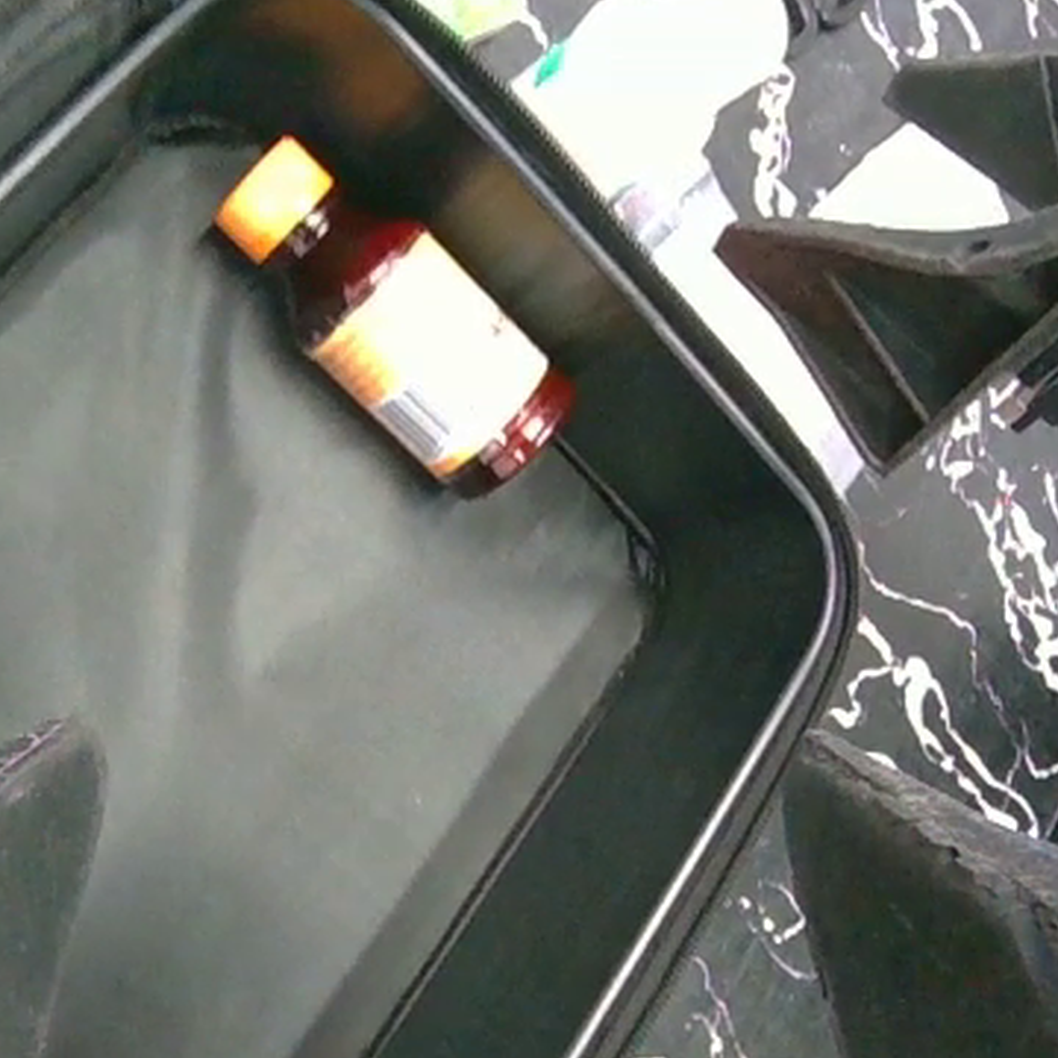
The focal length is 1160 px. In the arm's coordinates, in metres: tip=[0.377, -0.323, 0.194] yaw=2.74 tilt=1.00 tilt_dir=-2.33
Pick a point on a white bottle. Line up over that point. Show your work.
White bottle: at (630, 89)
Spot straight below the gripper: (132, 688)
Error right in the picture ≈ 0.107 m
Error up in the picture ≈ 0.153 m
Picture right, in the arm's axes = (cos(yaw), sin(yaw)) = (cos(2.74), sin(2.74)) = (-0.920, 0.391)
Picture up, in the arm's axes = (-sin(yaw), cos(yaw)) = (-0.391, -0.920)
Move = error right × picture right + error up × picture up = 0.107 × (-0.920, 0.391) + 0.153 × (-0.391, -0.920) = (-0.158, -0.099) m
Target = tip + move = (0.377, -0.323) + (-0.158, -0.099) = (0.219, -0.422) m
Distance to move = √((-0.158)² + (-0.099)²) = 0.186 m
Already lined up (within 0.02 m)? 0.186 ≥ 0.02, so no
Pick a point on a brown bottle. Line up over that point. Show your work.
Brown bottle: at (395, 321)
Spot straight below the gripper: (132, 688)
Error right in the picture ≈ 0.053 m
Error up in the picture ≈ 0.092 m
Picture right, in the arm's axes = (cos(yaw), sin(yaw)) = (cos(2.74), sin(2.74)) = (-0.920, 0.391)
Picture up, in the arm's axes = (-sin(yaw), cos(yaw)) = (-0.391, -0.920)
Move = error right × picture right + error up × picture up = 0.053 × (-0.920, 0.391) + 0.092 × (-0.391, -0.920) = (-0.085, -0.064) m
Target = tip + move = (0.377, -0.323) + (-0.085, -0.064) = (0.292, -0.387) m
Distance to move = √((-0.085)² + (-0.064)²) = 0.106 m
Already lined up (within 0.02 m)? 0.106 ≥ 0.02, so no
